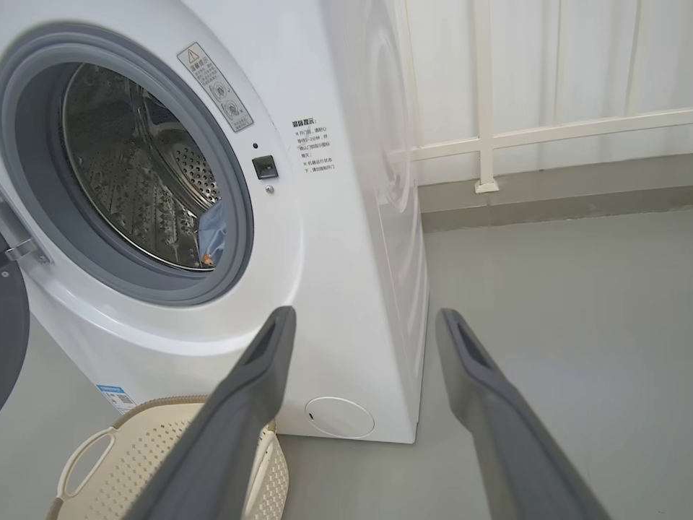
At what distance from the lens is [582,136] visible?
39.56 inches

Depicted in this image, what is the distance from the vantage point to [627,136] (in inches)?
40.16

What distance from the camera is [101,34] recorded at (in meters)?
0.323

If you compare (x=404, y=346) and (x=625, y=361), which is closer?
(x=404, y=346)

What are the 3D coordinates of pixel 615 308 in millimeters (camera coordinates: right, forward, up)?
(542, 681, -98)

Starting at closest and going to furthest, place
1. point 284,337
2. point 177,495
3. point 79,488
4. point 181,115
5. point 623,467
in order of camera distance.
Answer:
point 177,495
point 284,337
point 181,115
point 623,467
point 79,488

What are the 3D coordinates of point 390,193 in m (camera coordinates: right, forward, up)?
(0.055, 0.431, 0.083)

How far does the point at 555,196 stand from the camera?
3.230 ft

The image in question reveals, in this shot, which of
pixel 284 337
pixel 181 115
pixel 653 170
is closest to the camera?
pixel 284 337

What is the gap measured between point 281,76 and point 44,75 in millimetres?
306

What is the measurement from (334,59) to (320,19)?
30 mm

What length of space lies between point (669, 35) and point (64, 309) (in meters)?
1.454

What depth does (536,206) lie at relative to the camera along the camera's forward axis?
997mm

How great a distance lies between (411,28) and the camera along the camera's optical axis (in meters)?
0.948

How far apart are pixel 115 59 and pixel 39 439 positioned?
2.789ft

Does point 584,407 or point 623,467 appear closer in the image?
point 623,467

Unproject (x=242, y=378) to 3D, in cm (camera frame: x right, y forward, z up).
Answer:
(-2.1, 7.3, -2.4)

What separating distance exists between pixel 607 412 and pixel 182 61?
2.362ft

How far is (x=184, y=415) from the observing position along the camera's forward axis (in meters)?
0.581

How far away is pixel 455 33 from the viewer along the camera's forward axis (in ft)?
3.059

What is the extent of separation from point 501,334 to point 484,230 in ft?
1.469

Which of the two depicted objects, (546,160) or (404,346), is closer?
(404,346)

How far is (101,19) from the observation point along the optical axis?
12.39 inches
